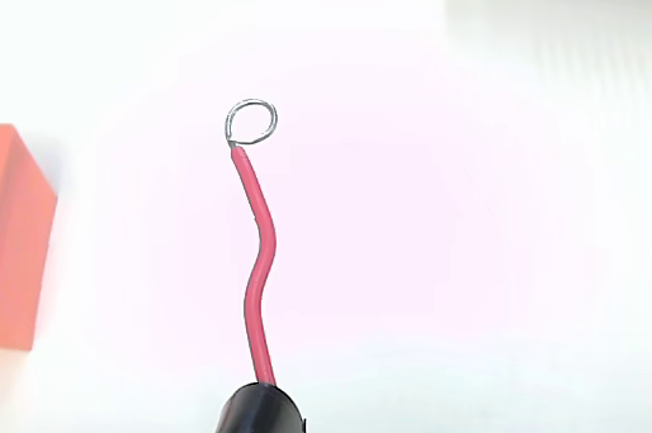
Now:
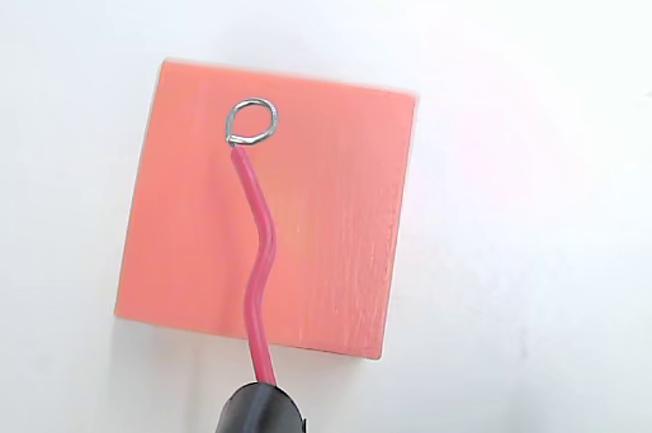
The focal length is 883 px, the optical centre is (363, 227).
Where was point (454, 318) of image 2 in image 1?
[97, 320]
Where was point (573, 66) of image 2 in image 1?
[199, 125]
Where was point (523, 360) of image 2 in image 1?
[150, 349]
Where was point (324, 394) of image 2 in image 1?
[6, 381]
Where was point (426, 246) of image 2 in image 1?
[78, 269]
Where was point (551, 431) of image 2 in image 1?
[176, 407]
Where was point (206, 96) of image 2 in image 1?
out of view
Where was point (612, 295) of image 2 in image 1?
[226, 294]
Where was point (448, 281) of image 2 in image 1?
[92, 293]
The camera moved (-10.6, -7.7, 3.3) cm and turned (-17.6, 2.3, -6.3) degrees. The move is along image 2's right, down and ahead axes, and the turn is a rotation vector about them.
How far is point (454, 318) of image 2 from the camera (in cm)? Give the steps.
Same point in image 1: (97, 320)
Lens distortion: too large to triangulate
Estimated depth ≈ 20.2 cm
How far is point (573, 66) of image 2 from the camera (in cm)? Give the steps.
Same point in image 1: (199, 125)
Lens distortion: too large to triangulate
Estimated depth ≈ 21.2 cm
